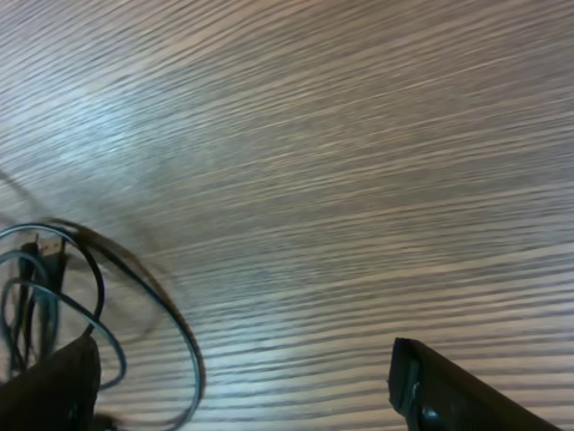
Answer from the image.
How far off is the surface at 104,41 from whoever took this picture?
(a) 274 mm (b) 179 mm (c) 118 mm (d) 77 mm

b

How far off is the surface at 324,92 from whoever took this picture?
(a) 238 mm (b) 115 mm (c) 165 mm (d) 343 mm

c

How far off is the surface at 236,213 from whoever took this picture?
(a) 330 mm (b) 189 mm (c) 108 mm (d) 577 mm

b

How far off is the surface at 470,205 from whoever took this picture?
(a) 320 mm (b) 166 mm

b

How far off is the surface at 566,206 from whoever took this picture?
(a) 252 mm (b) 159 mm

b

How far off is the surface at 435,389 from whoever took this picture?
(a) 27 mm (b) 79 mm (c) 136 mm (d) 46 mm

b

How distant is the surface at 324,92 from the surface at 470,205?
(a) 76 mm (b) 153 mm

a

